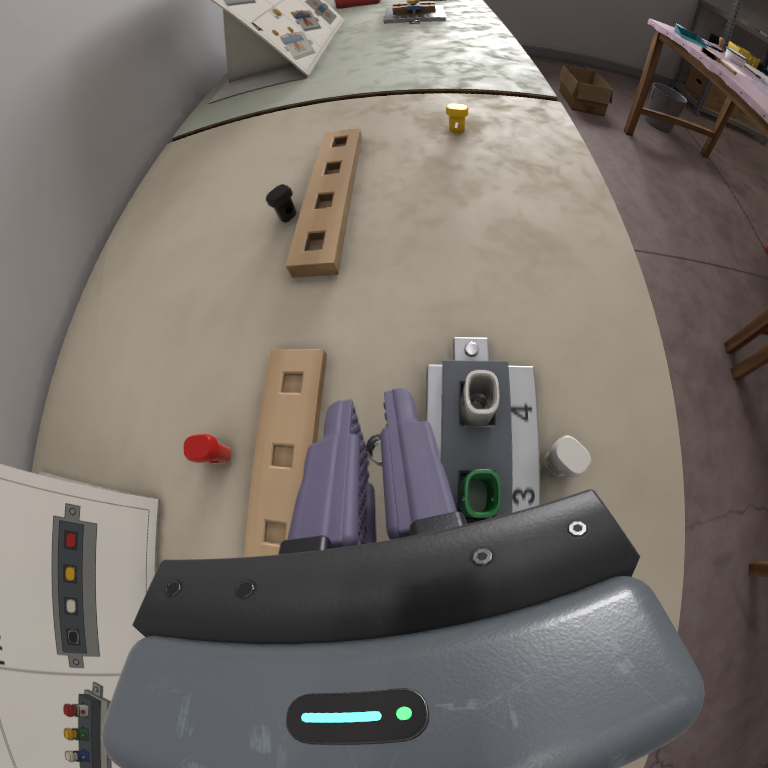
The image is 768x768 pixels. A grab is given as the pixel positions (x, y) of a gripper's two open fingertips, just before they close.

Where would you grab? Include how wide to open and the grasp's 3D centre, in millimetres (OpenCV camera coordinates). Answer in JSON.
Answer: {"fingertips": [[538, 486], [577, 437]], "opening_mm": 41, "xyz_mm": [107, 48, 204]}

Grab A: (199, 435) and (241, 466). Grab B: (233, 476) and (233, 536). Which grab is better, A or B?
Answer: A

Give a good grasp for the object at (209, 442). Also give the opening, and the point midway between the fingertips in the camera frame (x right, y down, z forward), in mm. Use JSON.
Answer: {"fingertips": [[215, 483], [219, 426]], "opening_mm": 40, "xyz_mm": [-116, 49, 233]}

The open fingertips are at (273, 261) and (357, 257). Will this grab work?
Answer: No

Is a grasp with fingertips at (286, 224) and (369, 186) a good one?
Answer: No

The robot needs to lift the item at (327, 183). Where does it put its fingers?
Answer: [[306, 177], [365, 186]]

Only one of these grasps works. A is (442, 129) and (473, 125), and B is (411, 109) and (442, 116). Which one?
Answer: A

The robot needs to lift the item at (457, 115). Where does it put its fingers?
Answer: [[429, 122], [485, 129]]

